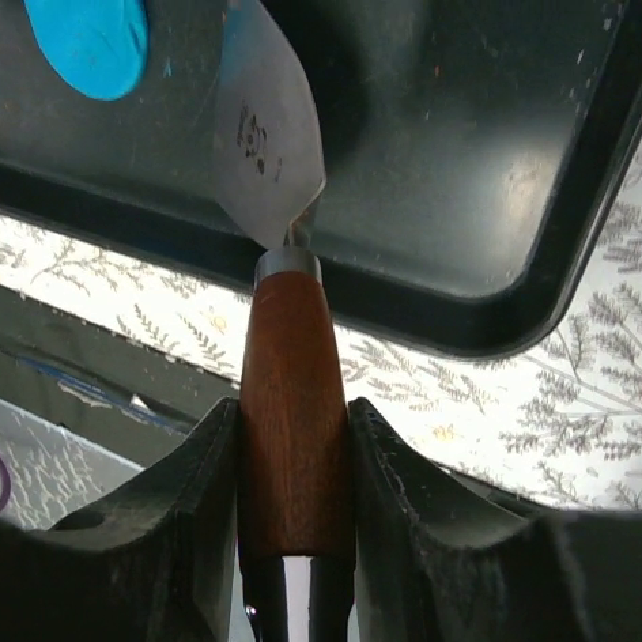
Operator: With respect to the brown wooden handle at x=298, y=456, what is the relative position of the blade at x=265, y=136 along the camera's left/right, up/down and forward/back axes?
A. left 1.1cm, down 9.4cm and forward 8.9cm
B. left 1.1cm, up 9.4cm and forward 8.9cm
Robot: B.
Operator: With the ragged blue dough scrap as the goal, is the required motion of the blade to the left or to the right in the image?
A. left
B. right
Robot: A.
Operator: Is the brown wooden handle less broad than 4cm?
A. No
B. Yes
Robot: B.
